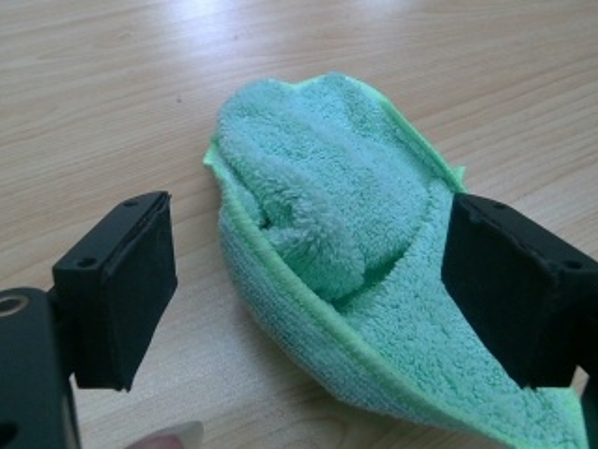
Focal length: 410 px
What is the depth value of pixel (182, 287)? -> 18.6 cm
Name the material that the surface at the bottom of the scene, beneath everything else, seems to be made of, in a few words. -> Light wood or wood-look laminate
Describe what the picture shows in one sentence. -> A crumpled, fuzzy teal-green cloth lies on a light wood-grain surface between the two black jaws of a gripper.
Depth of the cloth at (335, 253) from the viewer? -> 15.7 cm
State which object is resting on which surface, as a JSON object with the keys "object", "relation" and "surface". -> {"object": "green cloth", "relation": "on", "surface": "wood-grain tabletop"}
